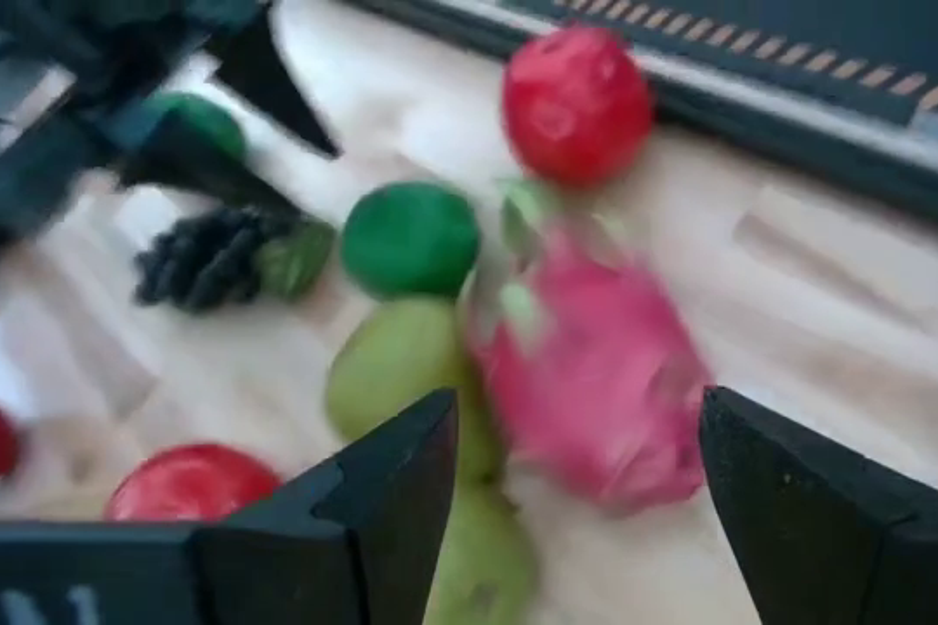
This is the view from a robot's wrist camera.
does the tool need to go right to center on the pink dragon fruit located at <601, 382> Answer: yep
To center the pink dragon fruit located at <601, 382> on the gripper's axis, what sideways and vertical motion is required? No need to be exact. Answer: Shift 1cm to the right and 4cm down.
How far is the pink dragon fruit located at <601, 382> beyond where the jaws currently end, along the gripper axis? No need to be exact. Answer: Estimated 8cm.
